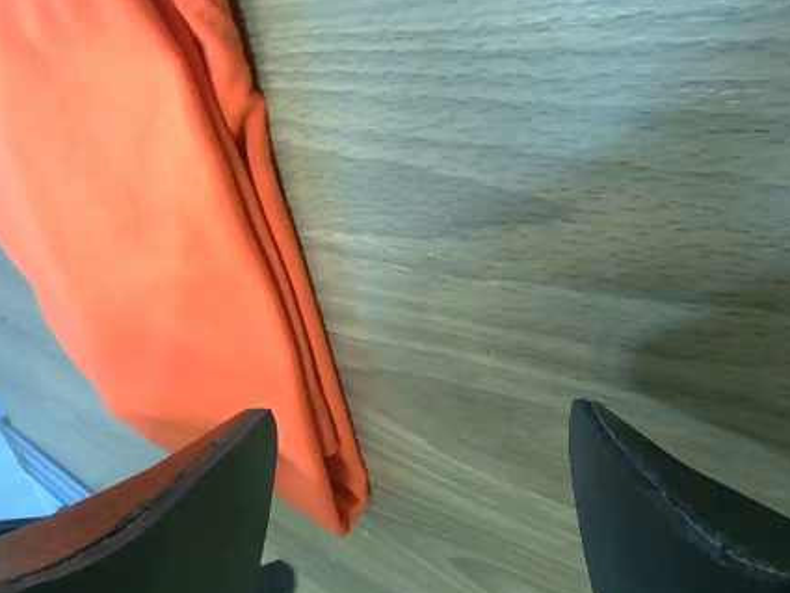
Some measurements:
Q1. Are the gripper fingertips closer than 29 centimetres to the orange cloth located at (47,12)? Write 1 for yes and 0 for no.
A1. 1

